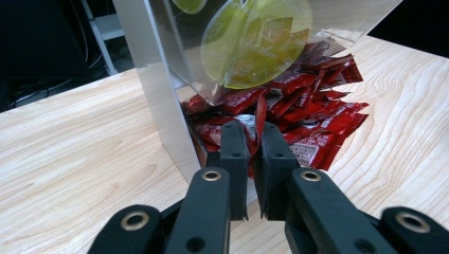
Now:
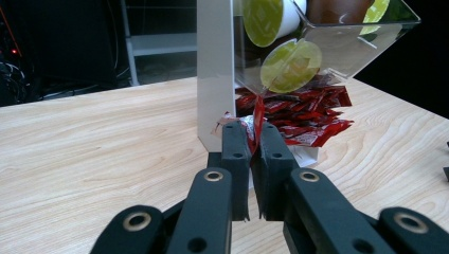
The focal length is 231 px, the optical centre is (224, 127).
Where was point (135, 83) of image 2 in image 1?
[111, 70]
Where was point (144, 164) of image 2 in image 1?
[91, 199]
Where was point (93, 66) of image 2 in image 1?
[60, 59]
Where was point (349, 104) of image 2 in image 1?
[360, 78]
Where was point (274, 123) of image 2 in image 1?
hidden
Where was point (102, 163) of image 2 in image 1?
[33, 208]
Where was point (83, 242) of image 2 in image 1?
out of view
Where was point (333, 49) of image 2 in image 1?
out of view
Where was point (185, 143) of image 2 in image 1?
[147, 156]
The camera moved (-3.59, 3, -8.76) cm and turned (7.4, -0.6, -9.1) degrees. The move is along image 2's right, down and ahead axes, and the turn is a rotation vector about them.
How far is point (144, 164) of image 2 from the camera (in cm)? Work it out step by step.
Match in image 1: (91, 199)
Lens distortion: small
Corrected for the turn = (91, 199) rotated by (-7.4, 0.6, 9.1) degrees = (76, 209)
Parallax in x = 76 − 144 = -68 px
Pixels from centre = 76 − 224 = -148 px
Depth = (focal length × move right − pixels from centre × move ahead) ÷ parallax = (231 × (-3.59) − (-148) × (-8.76)) ÷ (-68) = (-829.29 − 1296.48) ÷ (-68) = -2125.77 ÷ (-68) = 31.3 cm
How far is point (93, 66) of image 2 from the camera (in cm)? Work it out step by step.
Match in image 1: (60, 59)
Lens distortion: small
Corrected for the turn = (60, 59) rotated by (-7.4, 0.6, 9.1) degrees = (79, 67)
Parallax in x = 79 − 93 = -14 px
Pixels from centre = 79 − 224 = -145 px
Depth = (focal length × move right − pixels from centre × move ahead) ÷ parallax = (231 × (-3.59) − (-145) × (-8.76)) ÷ (-14) = (-829.29 − 1270.2) ÷ (-14) = -2099.49 ÷ (-14) = 150.0 cm
